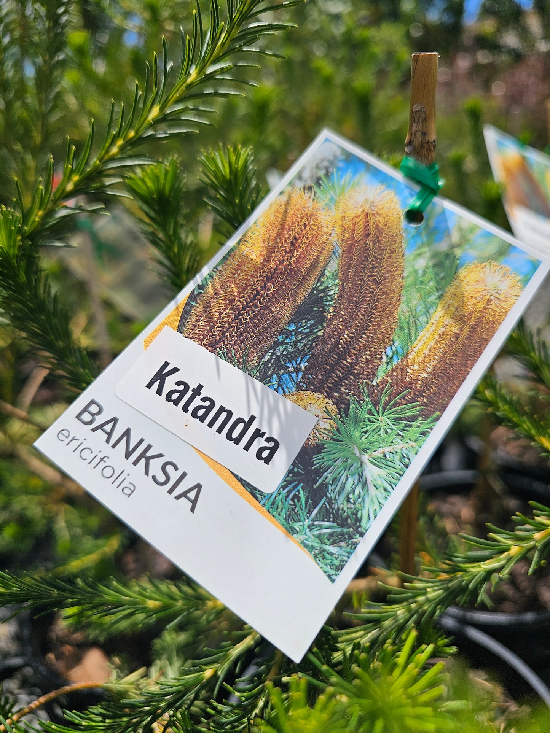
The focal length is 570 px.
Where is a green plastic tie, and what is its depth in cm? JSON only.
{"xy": [423, 181], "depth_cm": 20.3}
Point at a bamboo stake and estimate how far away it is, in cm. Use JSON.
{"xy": [424, 155], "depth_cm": 20.4}
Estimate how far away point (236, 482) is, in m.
0.169
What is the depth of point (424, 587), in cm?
19.1
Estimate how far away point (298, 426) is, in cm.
17.4
